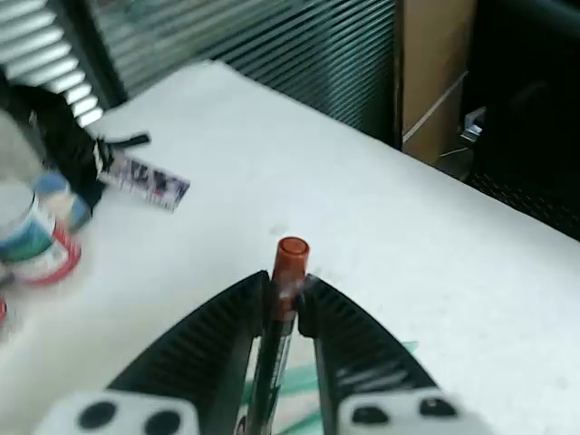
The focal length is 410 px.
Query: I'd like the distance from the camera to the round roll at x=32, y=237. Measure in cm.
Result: 36.5cm.
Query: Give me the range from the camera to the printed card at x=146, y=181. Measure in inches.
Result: 20.3in.
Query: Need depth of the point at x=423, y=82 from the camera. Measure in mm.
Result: 1204mm.
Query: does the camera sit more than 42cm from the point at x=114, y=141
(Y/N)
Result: Y.
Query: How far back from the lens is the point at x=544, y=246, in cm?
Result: 44.7cm.
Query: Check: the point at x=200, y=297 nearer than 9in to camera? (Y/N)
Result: N.
